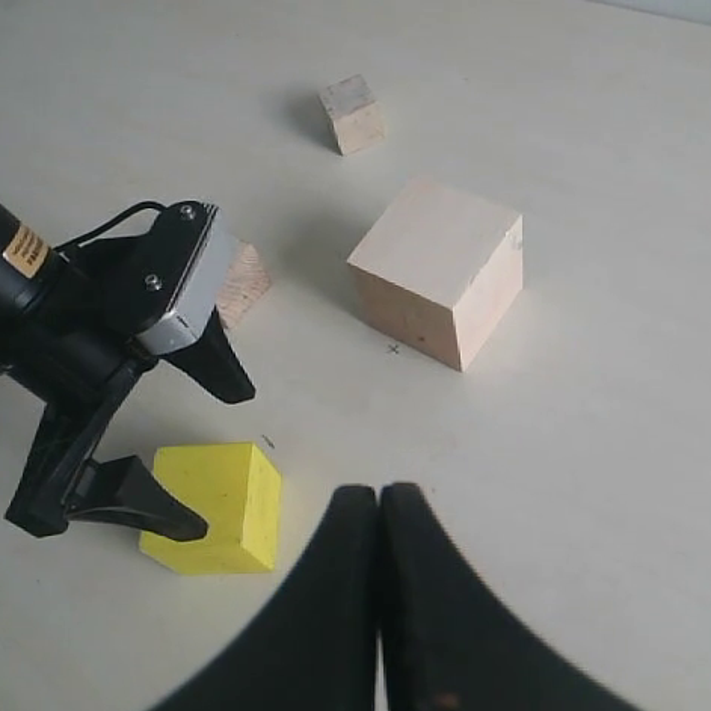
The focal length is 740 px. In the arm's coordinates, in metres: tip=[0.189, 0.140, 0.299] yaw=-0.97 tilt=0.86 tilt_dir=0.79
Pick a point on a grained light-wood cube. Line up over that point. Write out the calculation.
Grained light-wood cube: at (246, 281)
Where the gripper would land: (486, 671)
Error right in the picture: about -0.155 m
Error up in the picture: about 0.257 m
Picture right, in the arm's axes = (cos(yaw), sin(yaw)) = (cos(-0.97), sin(-0.97)) = (0.565, -0.825)
Picture up, in the arm's axes = (-sin(yaw), cos(yaw)) = (0.825, 0.565)
Move = error right * picture right + error up * picture up = -0.155 * (0.565, -0.825) + 0.257 * (0.825, 0.565) = (0.124, 0.273) m
New position = tip + move = (0.189, 0.140) + (0.124, 0.273) = (0.313, 0.413) m
Distance to move = sqrt(0.124^2 + 0.273^2) = 0.300 m
Lined up before moving (within 0.02 m)? 0.300 >= 0.02, so no
